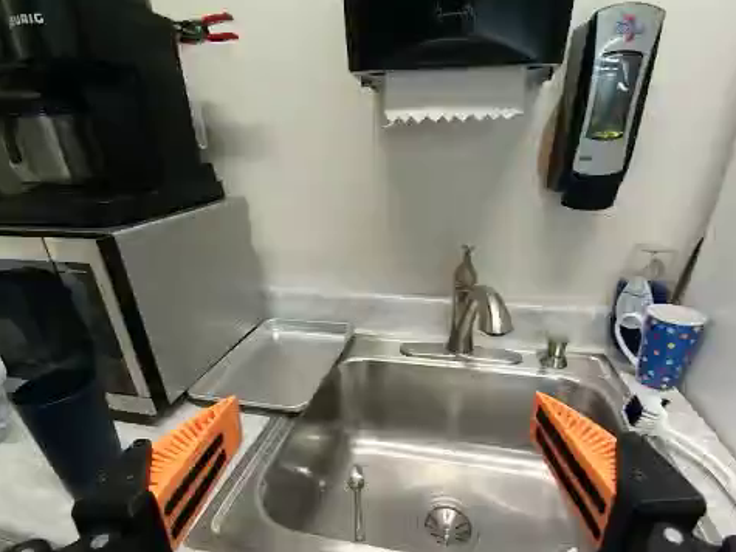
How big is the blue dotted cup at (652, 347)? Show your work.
Physical size ≈ 14.8 cm
Opposite edges: (642, 383), (666, 304)
Size in the image = √((666 - 642)² + (383 - 304)²) = 83 px
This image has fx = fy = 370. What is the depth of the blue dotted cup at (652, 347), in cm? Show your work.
Distance = focal length · physical size / size in the image = 370 · 14.8 / 83 = 66.0 cm
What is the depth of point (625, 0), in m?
0.571
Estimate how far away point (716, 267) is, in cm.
62.0
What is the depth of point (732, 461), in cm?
52.2
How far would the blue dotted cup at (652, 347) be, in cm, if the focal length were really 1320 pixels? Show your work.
Distance = focal length · physical size / size in the image = 1320 · 14.8 / 83 = 235.4 cm
